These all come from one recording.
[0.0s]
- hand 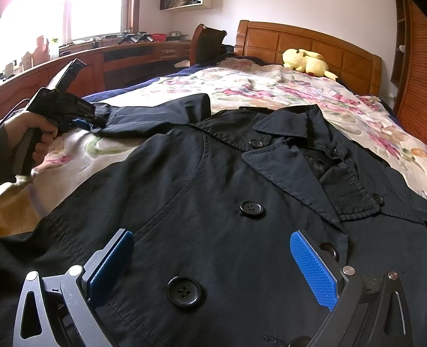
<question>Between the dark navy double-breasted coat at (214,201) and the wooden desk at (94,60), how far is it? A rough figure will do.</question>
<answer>Roughly 126 centimeters.</answer>
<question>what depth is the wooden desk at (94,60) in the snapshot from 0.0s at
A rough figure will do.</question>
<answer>Roughly 87 centimeters.</answer>
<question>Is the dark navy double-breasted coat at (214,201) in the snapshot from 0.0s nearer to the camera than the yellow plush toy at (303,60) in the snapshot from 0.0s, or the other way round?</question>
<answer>The dark navy double-breasted coat.</answer>
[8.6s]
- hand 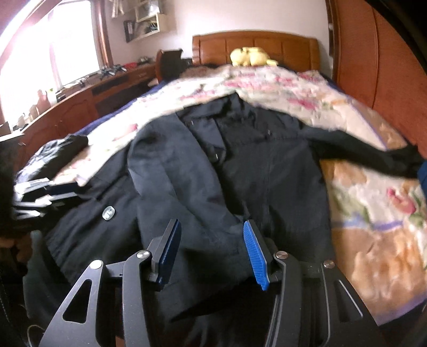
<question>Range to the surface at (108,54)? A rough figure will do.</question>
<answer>Roughly 125 centimeters.</answer>
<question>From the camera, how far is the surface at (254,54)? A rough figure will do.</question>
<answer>Roughly 129 centimeters.</answer>
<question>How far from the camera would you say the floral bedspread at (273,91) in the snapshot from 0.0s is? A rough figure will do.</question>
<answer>Roughly 71 centimeters.</answer>
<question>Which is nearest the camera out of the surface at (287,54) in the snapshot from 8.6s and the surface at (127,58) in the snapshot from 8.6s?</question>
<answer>The surface at (287,54) in the snapshot from 8.6s.</answer>
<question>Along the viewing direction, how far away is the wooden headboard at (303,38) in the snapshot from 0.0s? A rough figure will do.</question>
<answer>Roughly 124 centimeters.</answer>
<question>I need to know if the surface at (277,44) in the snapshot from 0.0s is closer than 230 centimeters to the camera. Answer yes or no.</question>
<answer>Yes.</answer>
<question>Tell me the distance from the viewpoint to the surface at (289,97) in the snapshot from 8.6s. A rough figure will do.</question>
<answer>Roughly 51 centimeters.</answer>
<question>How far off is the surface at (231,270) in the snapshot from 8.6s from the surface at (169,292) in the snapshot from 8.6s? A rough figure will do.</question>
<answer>Roughly 5 centimeters.</answer>
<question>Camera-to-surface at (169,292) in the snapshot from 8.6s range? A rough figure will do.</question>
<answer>Roughly 11 centimeters.</answer>
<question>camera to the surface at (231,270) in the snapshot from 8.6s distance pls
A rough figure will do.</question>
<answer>Roughly 12 centimeters.</answer>
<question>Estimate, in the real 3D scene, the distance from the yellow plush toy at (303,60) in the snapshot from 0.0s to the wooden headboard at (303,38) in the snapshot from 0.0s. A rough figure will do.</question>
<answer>Roughly 32 centimeters.</answer>
